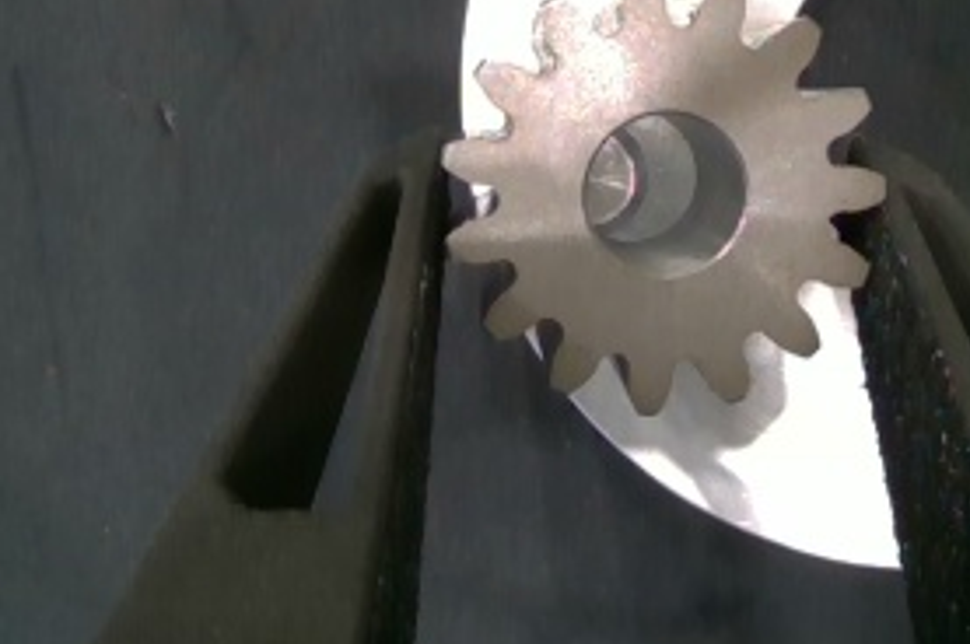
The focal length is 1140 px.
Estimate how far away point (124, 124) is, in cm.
16.2
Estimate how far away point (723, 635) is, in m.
0.173
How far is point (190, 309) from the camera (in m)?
0.165
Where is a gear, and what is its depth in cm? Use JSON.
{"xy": [681, 260], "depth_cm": 10.8}
